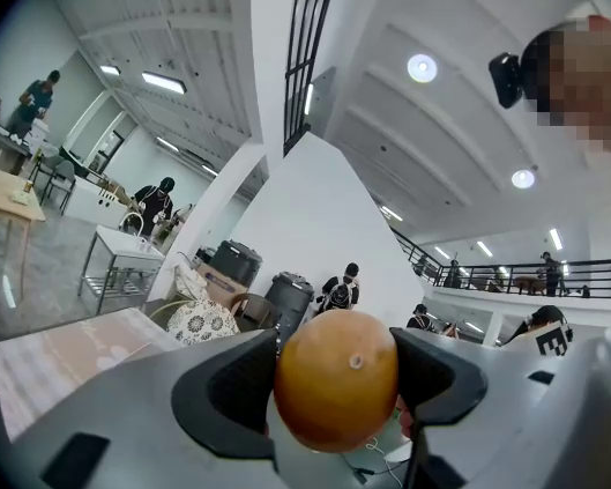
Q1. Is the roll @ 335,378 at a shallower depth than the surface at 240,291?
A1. Yes

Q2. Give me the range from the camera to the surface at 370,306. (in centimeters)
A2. 291.8

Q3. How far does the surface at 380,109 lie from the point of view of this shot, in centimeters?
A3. 397.1

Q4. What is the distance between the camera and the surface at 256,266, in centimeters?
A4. 224.6

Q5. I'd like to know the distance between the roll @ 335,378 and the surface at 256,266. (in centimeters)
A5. 225.7

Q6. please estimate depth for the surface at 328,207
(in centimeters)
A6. 307.5

